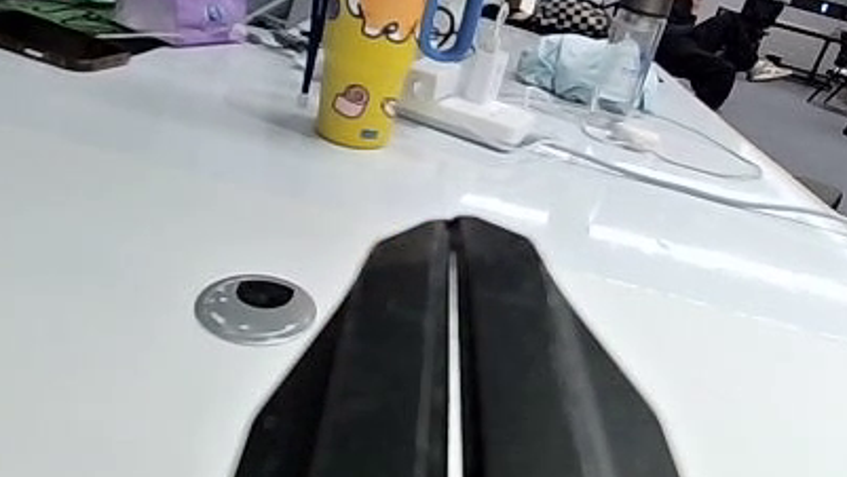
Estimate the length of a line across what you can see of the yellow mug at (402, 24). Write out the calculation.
Actual size ≈ 12.9 cm
Edges: (331, 13), (475, 37)
Size in the image = √((475 − 331)² + (37 − 13)²) = 146 px
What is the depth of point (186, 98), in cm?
58.3
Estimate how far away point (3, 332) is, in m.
0.264
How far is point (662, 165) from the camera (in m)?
0.740
